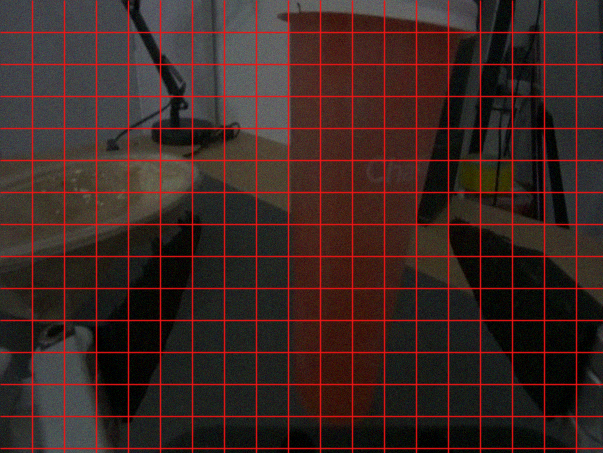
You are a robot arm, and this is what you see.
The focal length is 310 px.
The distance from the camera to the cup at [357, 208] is 0.137 m.
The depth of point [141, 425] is 0.202 m.
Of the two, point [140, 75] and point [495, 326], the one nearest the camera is point [495, 326].
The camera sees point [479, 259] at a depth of 0.110 m.
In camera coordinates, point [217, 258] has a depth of 0.353 m.
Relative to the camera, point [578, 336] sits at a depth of 0.074 m.
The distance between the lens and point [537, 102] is 1.889 m.
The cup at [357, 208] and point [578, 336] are 0.081 m apart.
